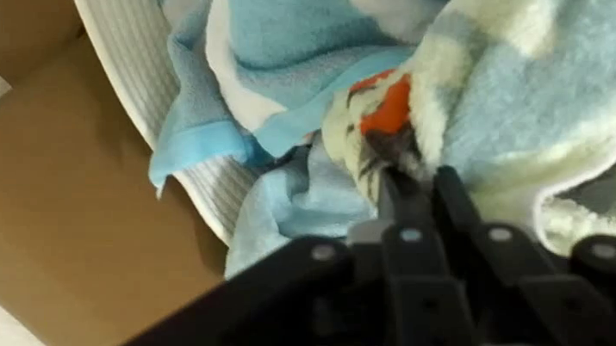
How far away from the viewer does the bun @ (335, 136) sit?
I can't see the bun here.
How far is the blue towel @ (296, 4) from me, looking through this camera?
The depth at the blue towel @ (296, 4) is 33.6 centimetres.
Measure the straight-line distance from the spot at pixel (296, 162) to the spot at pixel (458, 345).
Measured point to point, the spot at pixel (296, 162) and the spot at pixel (458, 345) are 39.7 centimetres apart.
